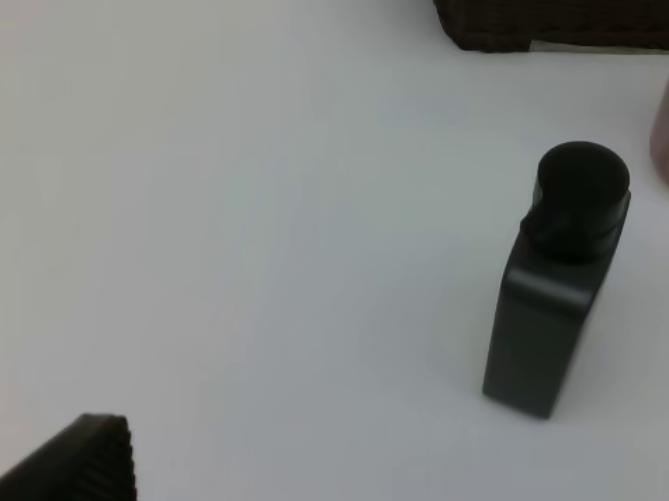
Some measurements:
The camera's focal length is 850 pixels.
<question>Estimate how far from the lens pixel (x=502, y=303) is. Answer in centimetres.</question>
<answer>Depth: 30.7 cm.</answer>
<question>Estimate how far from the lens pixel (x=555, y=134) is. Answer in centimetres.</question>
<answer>Depth: 46.9 cm.</answer>
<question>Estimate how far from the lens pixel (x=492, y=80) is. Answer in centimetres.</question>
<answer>Depth: 49.3 cm.</answer>
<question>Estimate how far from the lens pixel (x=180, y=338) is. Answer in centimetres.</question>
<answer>Depth: 40.9 cm.</answer>
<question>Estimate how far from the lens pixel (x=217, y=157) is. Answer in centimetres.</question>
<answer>Depth: 46.9 cm.</answer>
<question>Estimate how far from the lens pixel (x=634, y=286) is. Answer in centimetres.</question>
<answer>Depth: 41.2 cm.</answer>
